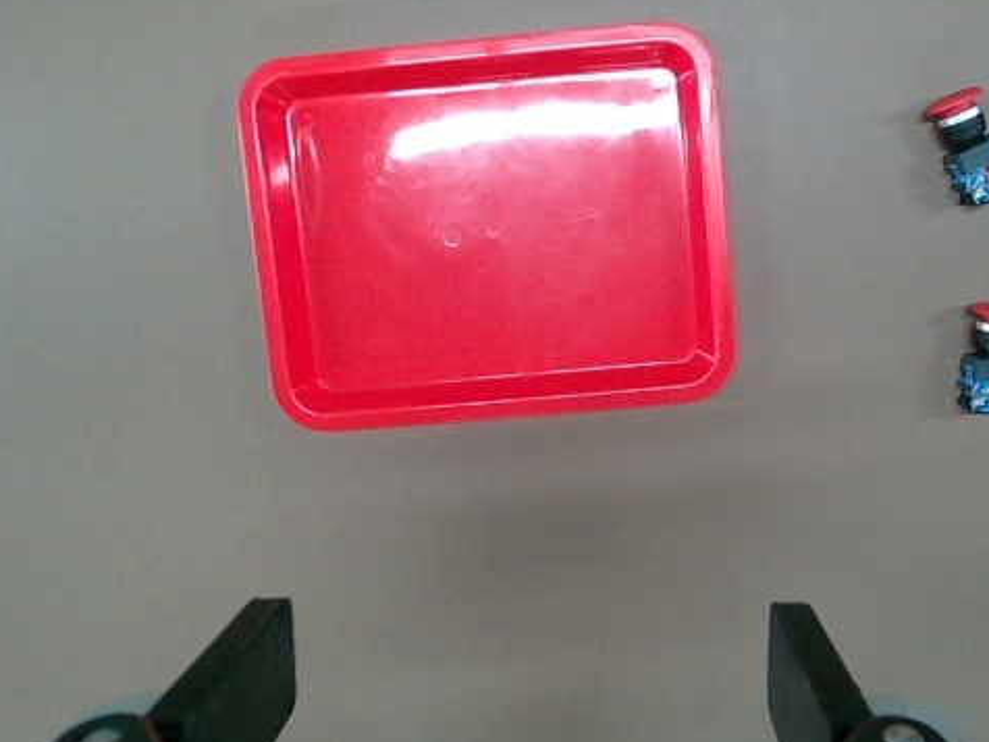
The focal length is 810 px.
1. the red tray how wide
In cm, please.
about 33.1cm
2. What is the depth value of the red tray (cm)?
about 58.7cm
